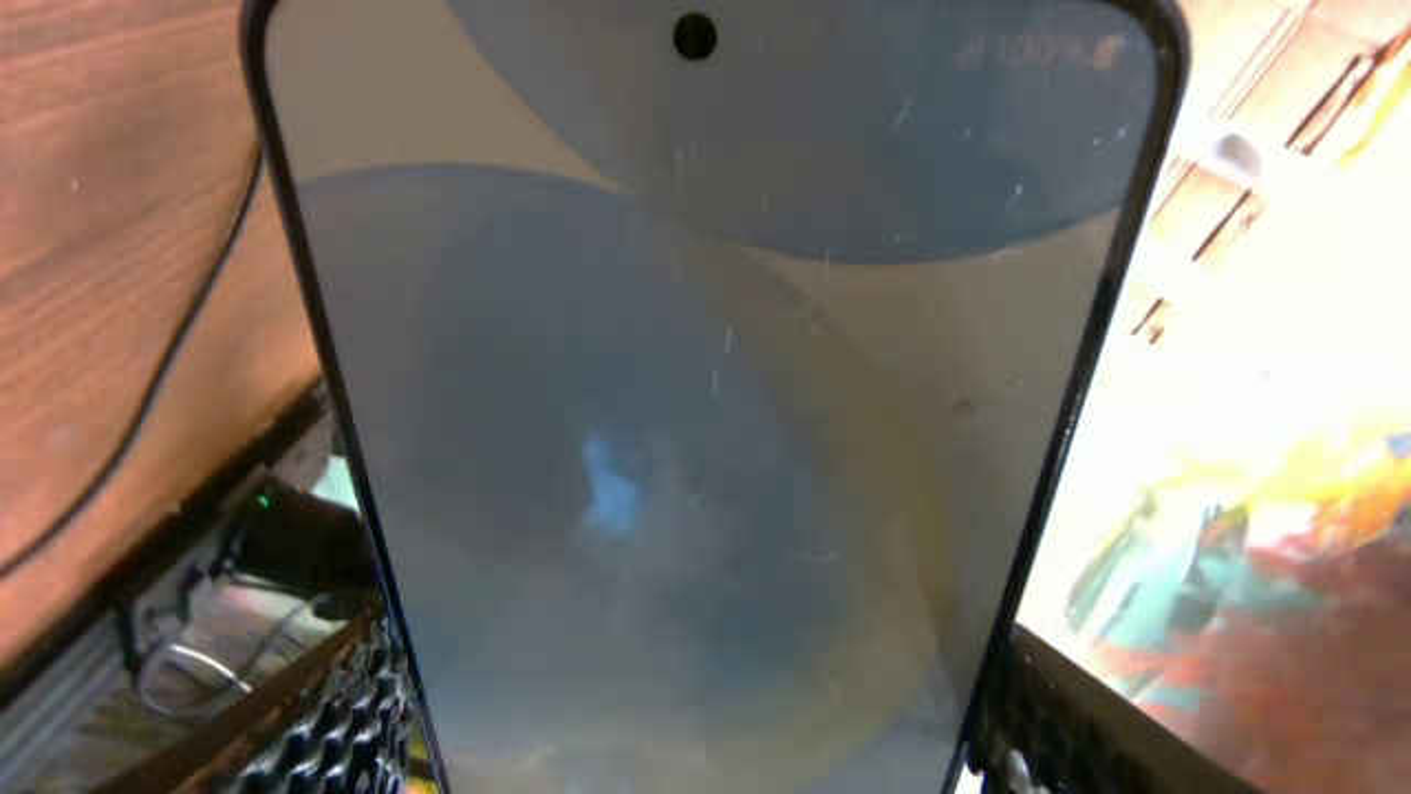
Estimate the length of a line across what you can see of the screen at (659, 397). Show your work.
Real size ≈ 7.0 cm
Opposite edges: (347, 397), (1061, 397)
Size in pixels = 1061 - 347 = 714 px
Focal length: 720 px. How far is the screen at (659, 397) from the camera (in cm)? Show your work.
Depth = focal length * real size / size in pixels = 720 * 7.0 / 714 = 7.1 cm
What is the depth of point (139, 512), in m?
0.399
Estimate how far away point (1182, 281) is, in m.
0.897
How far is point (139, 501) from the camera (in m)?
0.396
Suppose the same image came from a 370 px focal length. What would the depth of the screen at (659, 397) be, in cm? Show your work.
Depth = focal length * real size / size in pixels = 370 * 7.0 / 714 = 3.6 cm
